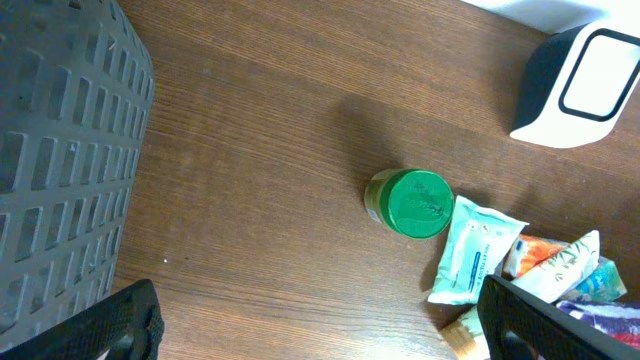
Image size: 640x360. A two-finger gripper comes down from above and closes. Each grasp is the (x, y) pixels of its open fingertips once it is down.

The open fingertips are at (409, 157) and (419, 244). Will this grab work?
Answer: Yes

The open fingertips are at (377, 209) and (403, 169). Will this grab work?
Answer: No

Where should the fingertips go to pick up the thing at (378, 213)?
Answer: [[400, 244], [418, 161]]

